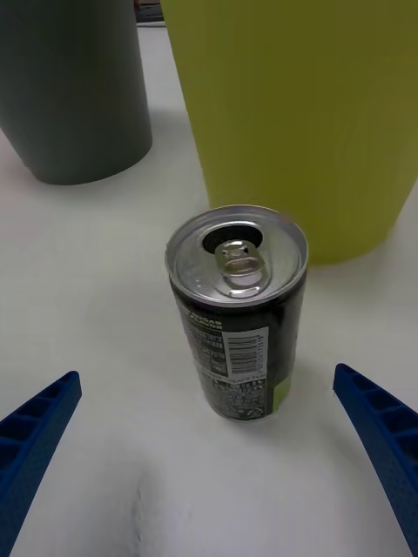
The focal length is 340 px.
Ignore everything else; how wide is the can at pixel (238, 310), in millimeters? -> 45 mm
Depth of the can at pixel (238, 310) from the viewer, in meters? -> 0.110 m
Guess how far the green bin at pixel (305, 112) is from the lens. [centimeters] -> 16.9 cm
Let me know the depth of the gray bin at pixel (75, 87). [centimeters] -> 30.5 cm
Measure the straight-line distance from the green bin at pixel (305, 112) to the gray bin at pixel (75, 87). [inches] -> 9.2 in
